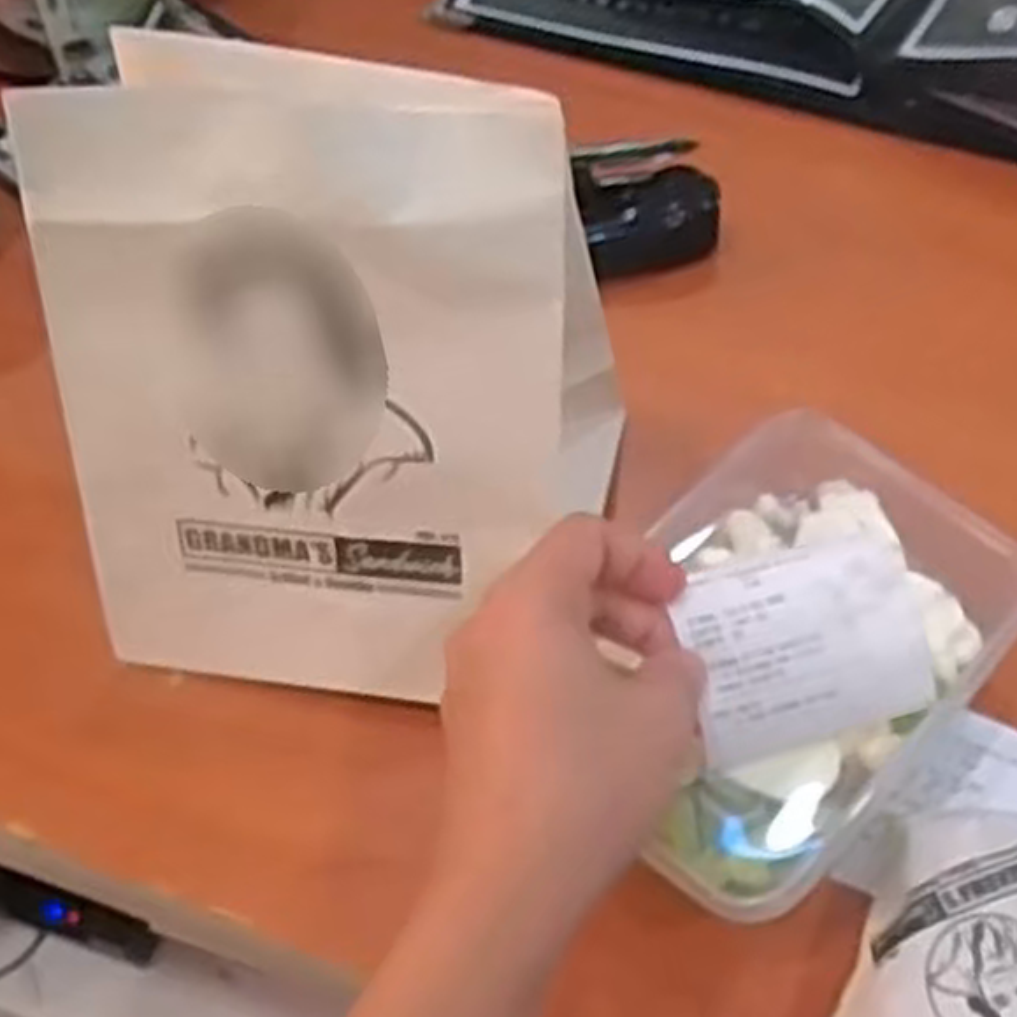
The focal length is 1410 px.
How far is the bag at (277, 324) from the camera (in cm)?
46.2
